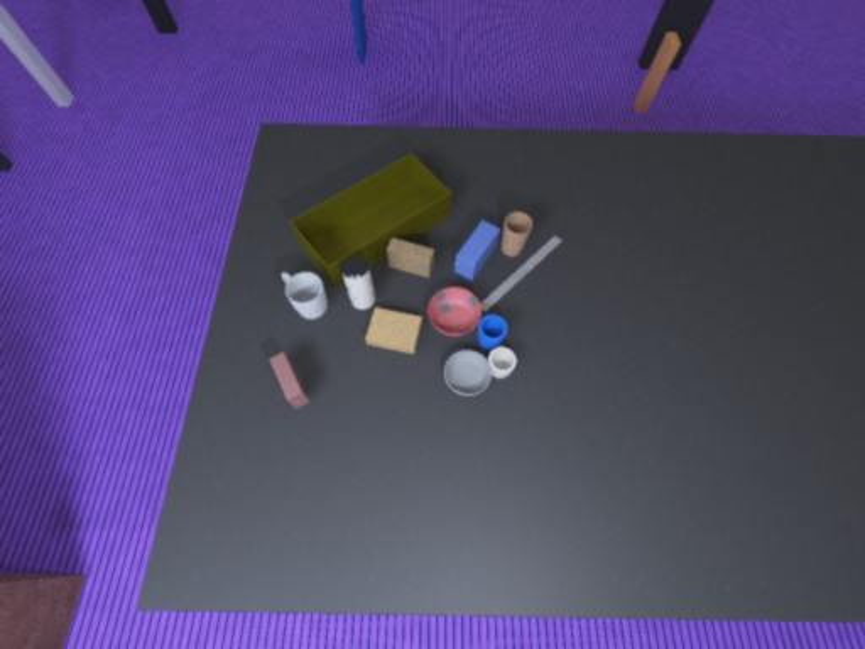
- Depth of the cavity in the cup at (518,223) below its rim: 3.5 inches
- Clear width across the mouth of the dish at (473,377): 3.5 inches
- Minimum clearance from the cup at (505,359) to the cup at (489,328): 0.4 inches
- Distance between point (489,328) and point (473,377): 4.6 inches
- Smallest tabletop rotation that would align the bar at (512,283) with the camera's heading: 44°
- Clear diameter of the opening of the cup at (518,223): 2.3 inches
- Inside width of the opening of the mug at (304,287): 2.8 inches
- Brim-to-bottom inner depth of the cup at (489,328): 2.2 inches
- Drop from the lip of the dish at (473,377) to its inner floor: 1.2 inches
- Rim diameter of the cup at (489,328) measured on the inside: 1.9 inches
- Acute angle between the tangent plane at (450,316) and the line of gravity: 89°
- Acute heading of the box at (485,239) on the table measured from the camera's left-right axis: 58°
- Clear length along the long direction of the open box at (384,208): 13.0 inches
